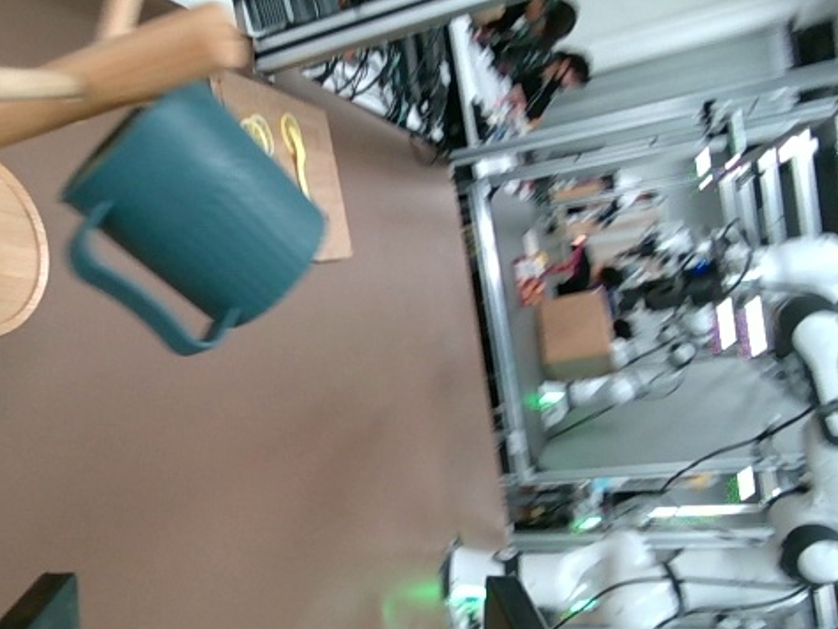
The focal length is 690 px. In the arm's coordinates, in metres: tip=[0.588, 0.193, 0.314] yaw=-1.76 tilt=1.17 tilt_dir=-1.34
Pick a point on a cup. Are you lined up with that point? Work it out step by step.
Cup: pixel (209, 216)
Going straight down, the gripper lands: left of the picture
Gap right in the picture ≈ 0.053 m
Gap up in the picture ≈ 0.137 m
Picture right, in the arm's axes = (cos(yaw), sin(yaw)) = (cos(-1.76), sin(-1.76)) = (-0.188, -0.982)
Picture up, in the arm's axes = (-sin(yaw), cos(yaw)) = (0.982, -0.188)
Move = gap right * picture right + gap up * picture up = 0.053 * (-0.188, -0.982) + 0.137 * (0.982, -0.188) = (0.125, -0.078) m
Goal = tip + move = (0.588, 0.193) + (0.125, -0.078) = (0.713, 0.115) m
Distance to move = sqrt(0.125^2 + (-0.078)^2) = 0.147 m
Lined up (within 0.02 m)? 0.147 >= 0.02, so no
